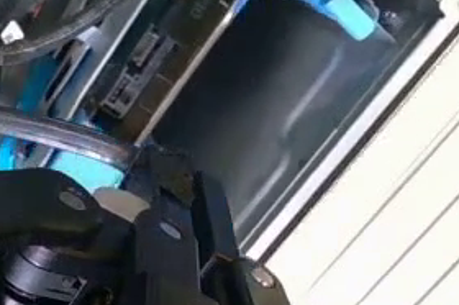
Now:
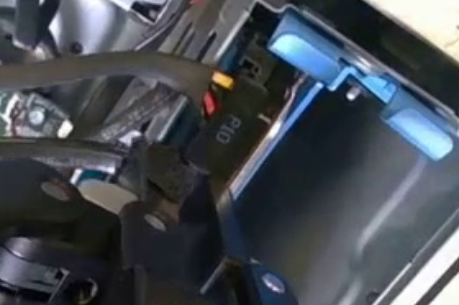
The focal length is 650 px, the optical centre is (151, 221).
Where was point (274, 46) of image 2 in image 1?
out of view
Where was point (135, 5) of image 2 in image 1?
out of view
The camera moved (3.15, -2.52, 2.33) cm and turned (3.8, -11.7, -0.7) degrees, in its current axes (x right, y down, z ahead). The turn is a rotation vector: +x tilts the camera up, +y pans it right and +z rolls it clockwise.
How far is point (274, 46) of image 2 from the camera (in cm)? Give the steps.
In image 1: out of view, so can't triangulate
Depth ≈ 14.2 cm
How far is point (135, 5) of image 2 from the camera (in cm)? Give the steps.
In image 1: out of view, so can't triangulate
Depth ≈ 19.9 cm
